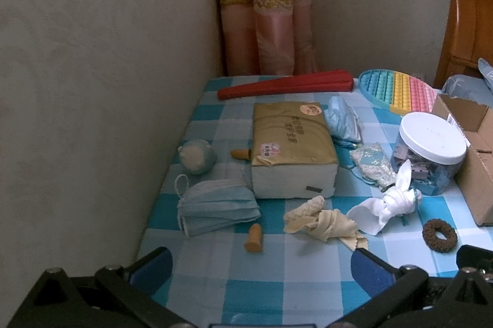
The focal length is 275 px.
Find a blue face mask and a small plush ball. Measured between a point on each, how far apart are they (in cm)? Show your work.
Blue face mask: at (213, 207), depth ≈ 28.3 cm
Small plush ball: at (196, 156), depth ≈ 33.1 cm
Offset across the image ≈ 6.6 cm
Depth offset = 33.1 - 28.3 = 4.8 cm
Straight-line distance = √(offset across the image² + depth offset²) = √(6.6² + 4.8²) = 8.2 cm
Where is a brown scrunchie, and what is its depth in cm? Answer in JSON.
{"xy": [439, 235], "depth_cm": 27.0}
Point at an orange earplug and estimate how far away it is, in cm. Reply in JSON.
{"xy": [254, 237], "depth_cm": 27.4}
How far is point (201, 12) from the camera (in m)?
0.474
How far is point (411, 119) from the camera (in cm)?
32.0
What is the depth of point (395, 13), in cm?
93.4
